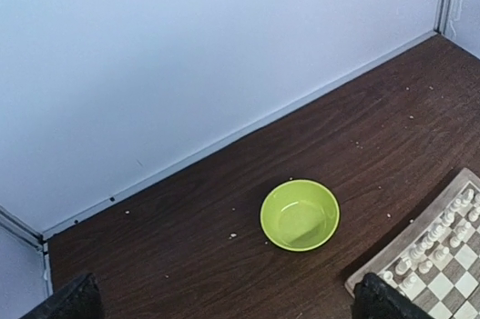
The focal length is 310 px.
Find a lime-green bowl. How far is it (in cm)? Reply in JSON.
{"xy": [301, 211], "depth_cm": 45.7}
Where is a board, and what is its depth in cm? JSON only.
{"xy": [463, 291], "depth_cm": 29.3}
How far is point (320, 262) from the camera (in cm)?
41.2
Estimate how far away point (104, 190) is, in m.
0.586
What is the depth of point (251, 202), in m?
0.510
